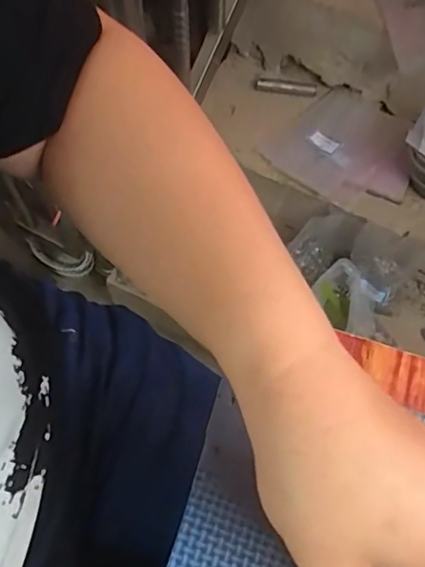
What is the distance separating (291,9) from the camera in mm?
1052

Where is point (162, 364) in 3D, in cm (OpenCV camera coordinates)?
(-4.1, 6.6, 44.8)

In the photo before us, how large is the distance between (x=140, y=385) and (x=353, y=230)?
65.7cm

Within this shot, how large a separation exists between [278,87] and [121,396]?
88.1 centimetres

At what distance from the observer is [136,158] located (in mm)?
270

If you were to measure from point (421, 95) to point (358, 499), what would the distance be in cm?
101.3

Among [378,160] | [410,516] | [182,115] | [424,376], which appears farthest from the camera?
[378,160]

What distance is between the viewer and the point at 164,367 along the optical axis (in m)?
0.45

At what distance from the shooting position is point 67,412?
38.9cm

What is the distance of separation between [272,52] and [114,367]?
35.52 inches

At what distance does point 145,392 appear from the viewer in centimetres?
42.2

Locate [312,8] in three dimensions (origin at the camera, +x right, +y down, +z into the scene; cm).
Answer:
(18.6, -51.5, 102.5)

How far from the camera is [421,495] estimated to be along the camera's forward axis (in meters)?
0.17

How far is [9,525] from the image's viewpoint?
0.29 m

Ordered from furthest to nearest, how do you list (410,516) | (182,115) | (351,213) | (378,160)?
(378,160)
(351,213)
(182,115)
(410,516)

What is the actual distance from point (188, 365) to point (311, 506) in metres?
0.30

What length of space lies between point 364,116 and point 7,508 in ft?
3.31

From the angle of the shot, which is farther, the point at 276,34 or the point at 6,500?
the point at 276,34

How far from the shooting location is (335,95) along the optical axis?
3.622 feet

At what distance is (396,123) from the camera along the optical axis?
1067mm

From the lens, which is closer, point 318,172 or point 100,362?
point 100,362

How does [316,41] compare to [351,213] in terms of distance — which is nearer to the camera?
[351,213]

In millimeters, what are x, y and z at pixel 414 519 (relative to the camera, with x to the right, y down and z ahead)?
(62, 72, 167)
